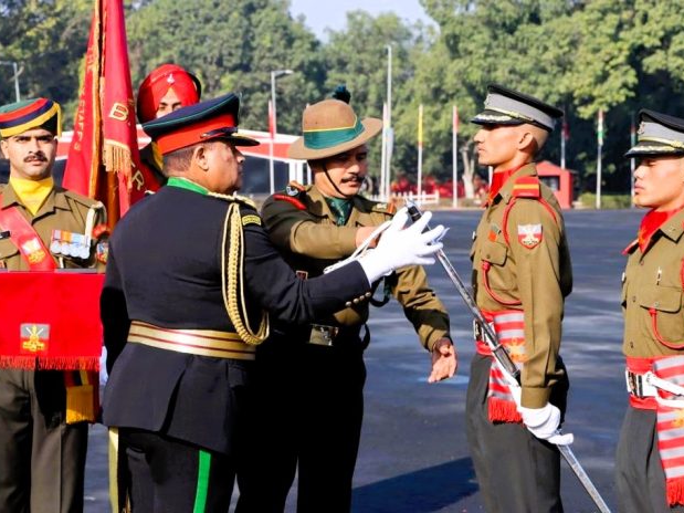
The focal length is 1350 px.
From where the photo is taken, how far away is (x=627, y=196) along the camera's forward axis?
239 ft

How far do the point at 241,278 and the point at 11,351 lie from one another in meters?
1.93

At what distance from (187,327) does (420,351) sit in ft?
30.0

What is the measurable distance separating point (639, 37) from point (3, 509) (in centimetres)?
6954

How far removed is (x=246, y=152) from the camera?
2958 inches

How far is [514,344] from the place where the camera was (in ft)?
18.1

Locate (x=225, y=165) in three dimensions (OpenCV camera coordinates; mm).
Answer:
(-426, -334, 4943)

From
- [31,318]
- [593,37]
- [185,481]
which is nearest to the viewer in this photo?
[185,481]

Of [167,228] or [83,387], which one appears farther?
[83,387]

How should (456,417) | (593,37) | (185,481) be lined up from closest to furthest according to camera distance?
(185,481) < (456,417) < (593,37)

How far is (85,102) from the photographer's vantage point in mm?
7340

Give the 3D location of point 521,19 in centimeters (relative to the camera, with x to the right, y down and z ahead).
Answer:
(1050, -1390, 7883)

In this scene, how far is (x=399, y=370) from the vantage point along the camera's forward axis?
12.5 meters

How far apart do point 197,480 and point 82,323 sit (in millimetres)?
1746

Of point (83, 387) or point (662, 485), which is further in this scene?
point (83, 387)

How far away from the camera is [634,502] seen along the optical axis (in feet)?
17.0

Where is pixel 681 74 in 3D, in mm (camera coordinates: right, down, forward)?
(18082, -9689, 71554)

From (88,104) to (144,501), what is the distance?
311cm

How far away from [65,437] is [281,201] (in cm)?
154

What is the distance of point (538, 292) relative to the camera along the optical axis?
5281mm

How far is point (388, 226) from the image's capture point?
5350 mm

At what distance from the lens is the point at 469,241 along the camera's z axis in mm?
33467

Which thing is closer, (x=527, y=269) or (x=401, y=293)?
(x=527, y=269)
